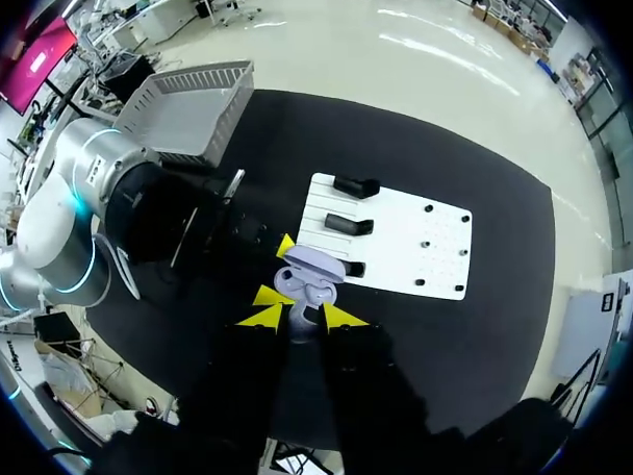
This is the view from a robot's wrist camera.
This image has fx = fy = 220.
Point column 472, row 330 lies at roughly 29.7 cm from the camera.
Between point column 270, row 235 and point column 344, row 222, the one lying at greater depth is point column 344, row 222.
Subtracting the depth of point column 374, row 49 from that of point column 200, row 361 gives -111.6 cm.
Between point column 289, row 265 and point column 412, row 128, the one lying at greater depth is point column 412, row 128.
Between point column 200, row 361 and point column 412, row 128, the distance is 58.3 cm.
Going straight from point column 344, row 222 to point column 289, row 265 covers 15.4 cm.
